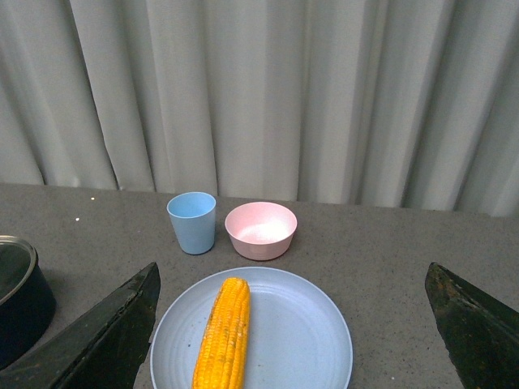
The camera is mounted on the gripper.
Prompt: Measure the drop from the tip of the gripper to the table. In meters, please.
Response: 0.285 meters

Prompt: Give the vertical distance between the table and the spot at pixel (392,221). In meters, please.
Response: 0.000 meters

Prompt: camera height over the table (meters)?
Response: 0.356 meters

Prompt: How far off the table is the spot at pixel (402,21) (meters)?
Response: 0.335 meters

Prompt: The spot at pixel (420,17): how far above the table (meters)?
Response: 0.341 meters

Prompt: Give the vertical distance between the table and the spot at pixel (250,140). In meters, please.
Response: 0.131 meters

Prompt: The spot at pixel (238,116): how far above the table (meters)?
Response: 0.177 meters

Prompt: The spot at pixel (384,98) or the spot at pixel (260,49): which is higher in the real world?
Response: The spot at pixel (260,49)

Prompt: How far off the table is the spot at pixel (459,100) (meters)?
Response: 0.214 meters

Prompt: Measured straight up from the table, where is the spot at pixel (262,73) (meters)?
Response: 0.256 meters

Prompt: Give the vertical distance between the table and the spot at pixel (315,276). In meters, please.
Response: 0.000 meters

